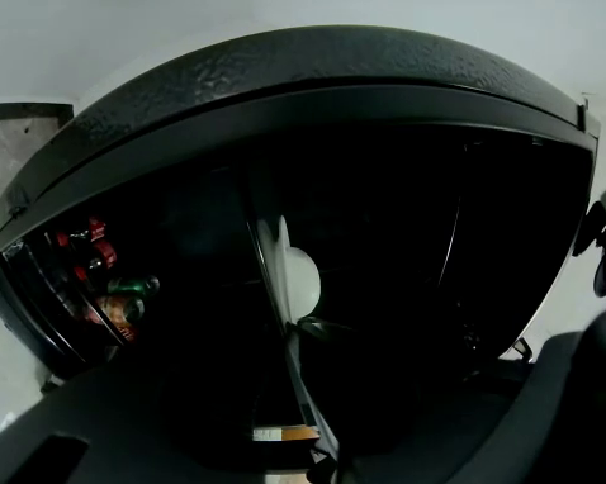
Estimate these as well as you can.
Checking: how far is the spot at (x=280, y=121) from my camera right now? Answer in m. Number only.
0.054
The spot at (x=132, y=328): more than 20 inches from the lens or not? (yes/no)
no
